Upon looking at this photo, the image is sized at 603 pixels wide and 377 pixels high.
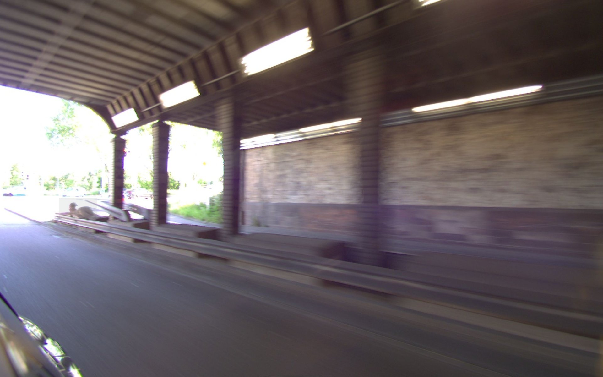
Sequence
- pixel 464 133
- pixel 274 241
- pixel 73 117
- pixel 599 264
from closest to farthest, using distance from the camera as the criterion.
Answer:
pixel 599 264 → pixel 464 133 → pixel 274 241 → pixel 73 117

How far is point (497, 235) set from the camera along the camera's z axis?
28.5ft

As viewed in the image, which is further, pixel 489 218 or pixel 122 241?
pixel 122 241

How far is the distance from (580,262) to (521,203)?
179 centimetres

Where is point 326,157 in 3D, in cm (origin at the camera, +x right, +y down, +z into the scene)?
(119, -118, 1279)

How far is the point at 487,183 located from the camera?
900 centimetres

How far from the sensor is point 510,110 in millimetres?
8540

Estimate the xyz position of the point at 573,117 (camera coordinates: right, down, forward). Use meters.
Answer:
(6.91, -1.68, 7.81)

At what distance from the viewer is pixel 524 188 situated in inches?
331

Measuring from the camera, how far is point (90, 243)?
33.6 ft

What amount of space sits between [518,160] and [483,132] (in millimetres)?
1163

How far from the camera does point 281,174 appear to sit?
14404mm

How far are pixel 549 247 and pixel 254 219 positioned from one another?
1128cm

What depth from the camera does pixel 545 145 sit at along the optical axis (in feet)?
26.8

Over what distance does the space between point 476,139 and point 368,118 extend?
20.8 ft

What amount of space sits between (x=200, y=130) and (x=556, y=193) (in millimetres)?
12820

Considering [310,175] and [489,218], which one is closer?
[489,218]

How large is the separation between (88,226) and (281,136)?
27.0 feet

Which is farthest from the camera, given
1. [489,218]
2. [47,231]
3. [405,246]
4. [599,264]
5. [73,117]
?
[73,117]

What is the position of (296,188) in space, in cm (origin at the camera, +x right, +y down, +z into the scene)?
(-3, 6, 1382)

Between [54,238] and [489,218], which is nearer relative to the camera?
[489,218]

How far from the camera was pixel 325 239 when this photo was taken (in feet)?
39.7

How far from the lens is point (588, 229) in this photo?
293 inches
